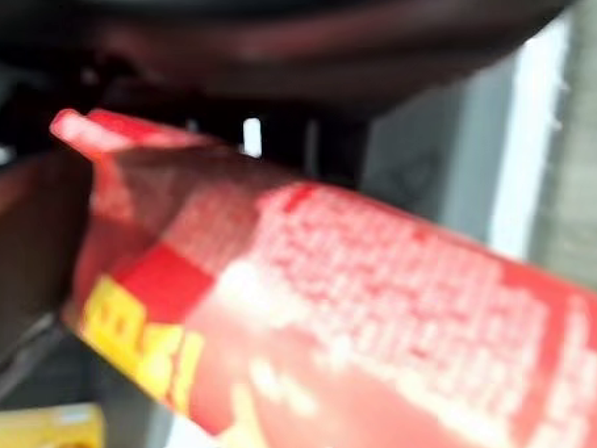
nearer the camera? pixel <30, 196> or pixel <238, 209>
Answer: Pixel <30, 196>.
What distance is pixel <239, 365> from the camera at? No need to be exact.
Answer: Approx. 69 mm.
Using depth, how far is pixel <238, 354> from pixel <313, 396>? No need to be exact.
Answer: Approx. 14 mm.
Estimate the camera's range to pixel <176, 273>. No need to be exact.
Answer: Approx. 76 mm.
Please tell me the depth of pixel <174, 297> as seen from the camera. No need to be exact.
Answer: Approx. 75 mm.
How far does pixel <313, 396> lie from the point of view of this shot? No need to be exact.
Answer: Approx. 65 mm.
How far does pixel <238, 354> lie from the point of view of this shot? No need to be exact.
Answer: Approx. 69 mm.
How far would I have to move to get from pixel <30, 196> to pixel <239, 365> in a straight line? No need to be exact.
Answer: Approx. 44 mm.
